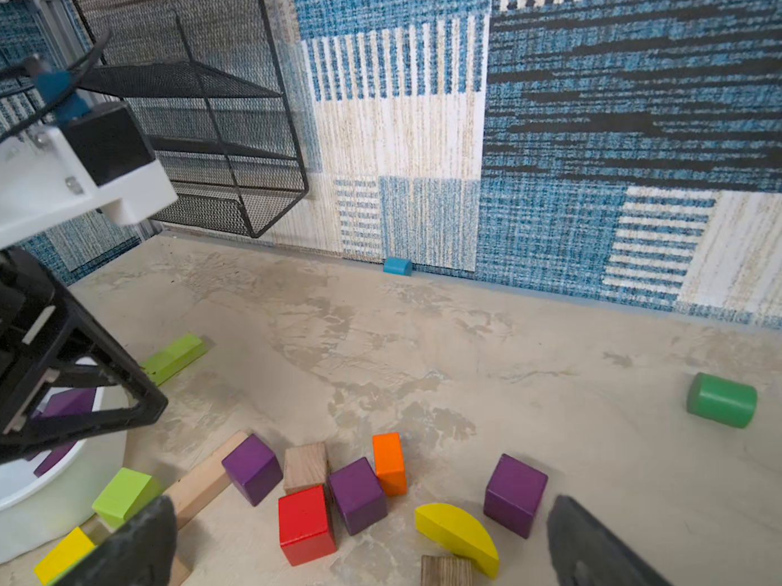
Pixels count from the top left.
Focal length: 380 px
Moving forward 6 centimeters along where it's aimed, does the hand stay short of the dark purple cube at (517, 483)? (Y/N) Y
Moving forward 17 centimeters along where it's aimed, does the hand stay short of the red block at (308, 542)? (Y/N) N
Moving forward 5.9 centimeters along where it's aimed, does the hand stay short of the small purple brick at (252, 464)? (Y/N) Y
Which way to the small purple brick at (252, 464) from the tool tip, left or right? left
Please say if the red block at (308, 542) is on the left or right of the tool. left
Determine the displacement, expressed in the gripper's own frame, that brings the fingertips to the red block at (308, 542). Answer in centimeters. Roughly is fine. 4 centimeters left, 14 centimeters down and 9 centimeters forward
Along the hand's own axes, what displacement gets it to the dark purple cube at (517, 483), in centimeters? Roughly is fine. 10 centimeters right, 11 centimeters down and 11 centimeters forward
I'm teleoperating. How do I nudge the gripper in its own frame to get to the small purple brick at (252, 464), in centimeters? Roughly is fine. 8 centimeters left, 13 centimeters down and 14 centimeters forward
